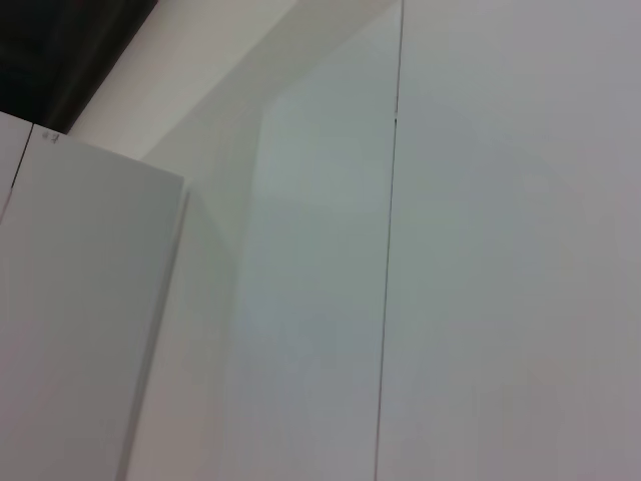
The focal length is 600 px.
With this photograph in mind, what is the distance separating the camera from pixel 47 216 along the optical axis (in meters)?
1.299

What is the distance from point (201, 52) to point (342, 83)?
795 millimetres

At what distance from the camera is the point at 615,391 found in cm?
47.3

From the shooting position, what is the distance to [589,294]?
0.513 metres

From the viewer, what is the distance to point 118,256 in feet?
4.434

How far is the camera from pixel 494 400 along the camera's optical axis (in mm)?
558

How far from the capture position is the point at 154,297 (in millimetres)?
1362

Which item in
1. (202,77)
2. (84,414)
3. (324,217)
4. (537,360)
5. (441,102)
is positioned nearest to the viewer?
(537,360)

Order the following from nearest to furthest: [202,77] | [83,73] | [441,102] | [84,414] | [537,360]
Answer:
[537,360]
[441,102]
[84,414]
[202,77]
[83,73]

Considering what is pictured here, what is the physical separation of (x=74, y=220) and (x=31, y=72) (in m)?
2.669

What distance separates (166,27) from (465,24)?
4.933 feet

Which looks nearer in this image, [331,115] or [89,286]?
[331,115]

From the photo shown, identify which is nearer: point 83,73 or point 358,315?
point 358,315

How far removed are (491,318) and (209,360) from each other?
0.609m

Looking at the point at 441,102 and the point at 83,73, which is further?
the point at 83,73

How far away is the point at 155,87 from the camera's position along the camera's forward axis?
194.6cm

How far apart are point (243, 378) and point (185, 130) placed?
2.757ft

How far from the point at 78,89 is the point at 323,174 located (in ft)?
8.327

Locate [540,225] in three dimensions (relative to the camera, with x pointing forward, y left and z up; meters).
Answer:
(0.571, -0.200, 0.016)

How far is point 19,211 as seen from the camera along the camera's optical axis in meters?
1.273

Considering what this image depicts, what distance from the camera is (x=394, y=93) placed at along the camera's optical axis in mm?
821

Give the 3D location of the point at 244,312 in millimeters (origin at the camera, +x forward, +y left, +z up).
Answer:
(1000, 136, -115)

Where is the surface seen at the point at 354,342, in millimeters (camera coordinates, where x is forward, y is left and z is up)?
(744, -33, -122)
